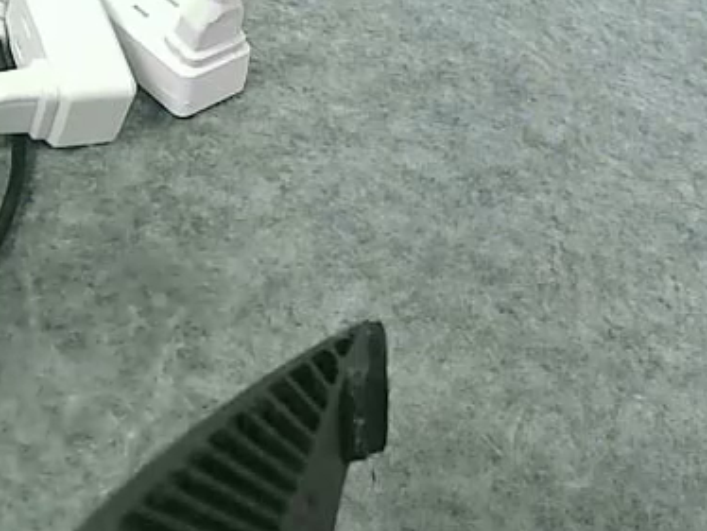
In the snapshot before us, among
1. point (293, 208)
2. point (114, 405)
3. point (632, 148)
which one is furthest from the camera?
point (632, 148)

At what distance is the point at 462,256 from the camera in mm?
246

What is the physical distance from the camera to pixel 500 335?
0.763 feet

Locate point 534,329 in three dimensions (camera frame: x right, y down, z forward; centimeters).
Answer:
(5.0, 1.8, 23.6)

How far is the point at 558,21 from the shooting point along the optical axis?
1.095 feet

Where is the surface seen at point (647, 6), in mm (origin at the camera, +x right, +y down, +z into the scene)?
(128, -112, 358)

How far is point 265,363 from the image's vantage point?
0.212 metres

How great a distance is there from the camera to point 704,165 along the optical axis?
0.298 m

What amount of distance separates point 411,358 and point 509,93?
12.1 cm

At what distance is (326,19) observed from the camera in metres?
0.300

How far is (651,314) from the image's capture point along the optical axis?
24.9 centimetres

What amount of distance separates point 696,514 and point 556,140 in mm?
129

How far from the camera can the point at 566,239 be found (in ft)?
0.852

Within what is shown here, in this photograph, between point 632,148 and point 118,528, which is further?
point 632,148

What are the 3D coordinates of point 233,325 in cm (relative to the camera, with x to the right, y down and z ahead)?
(-2.9, 1.5, 21.7)

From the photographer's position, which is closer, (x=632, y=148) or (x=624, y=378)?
(x=624, y=378)

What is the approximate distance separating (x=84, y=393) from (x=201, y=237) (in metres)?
0.051

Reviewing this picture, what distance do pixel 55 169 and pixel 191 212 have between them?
0.121ft

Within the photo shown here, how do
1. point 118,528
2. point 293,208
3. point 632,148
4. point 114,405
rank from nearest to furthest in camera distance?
point 118,528 → point 114,405 → point 293,208 → point 632,148

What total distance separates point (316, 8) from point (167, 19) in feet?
0.228

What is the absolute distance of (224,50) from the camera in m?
0.250

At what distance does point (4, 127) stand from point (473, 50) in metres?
0.161
